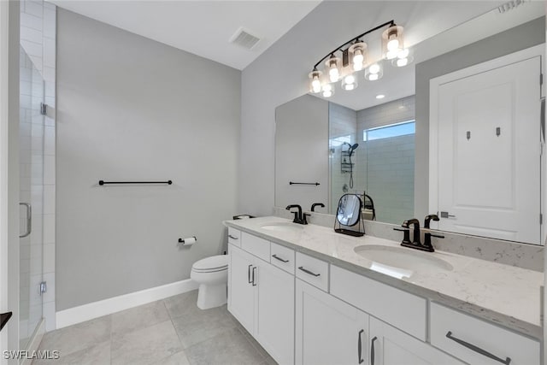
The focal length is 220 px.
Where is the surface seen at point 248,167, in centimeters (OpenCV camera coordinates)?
(-30, -19, 269)

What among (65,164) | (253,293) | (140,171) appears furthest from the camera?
(140,171)

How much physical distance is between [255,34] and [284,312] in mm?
2360

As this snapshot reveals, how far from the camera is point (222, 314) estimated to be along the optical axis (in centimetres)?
202

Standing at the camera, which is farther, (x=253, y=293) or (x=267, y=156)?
(x=267, y=156)

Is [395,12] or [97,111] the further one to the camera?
[97,111]

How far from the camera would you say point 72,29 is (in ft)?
6.25

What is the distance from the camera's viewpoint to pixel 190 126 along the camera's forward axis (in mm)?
2463

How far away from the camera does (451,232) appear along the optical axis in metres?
1.08

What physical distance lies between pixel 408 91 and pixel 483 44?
0.33m

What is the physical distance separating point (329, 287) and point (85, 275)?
7.00 ft

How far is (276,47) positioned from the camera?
2.26 metres

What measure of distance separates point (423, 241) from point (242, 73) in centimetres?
265

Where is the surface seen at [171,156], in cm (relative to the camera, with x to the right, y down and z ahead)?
(-108, -27, 236)

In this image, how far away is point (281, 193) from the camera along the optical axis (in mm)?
2207

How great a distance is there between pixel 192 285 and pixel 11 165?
201cm

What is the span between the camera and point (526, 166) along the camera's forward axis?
0.89 metres

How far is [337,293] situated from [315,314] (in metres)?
0.20

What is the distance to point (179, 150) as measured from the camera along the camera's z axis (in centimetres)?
240

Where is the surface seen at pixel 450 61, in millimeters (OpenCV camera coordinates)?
(871, -592, 1095)

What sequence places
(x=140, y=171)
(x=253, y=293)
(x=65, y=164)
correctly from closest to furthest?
(x=253, y=293) < (x=65, y=164) < (x=140, y=171)

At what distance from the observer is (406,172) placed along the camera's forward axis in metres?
1.26

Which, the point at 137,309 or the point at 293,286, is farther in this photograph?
the point at 137,309
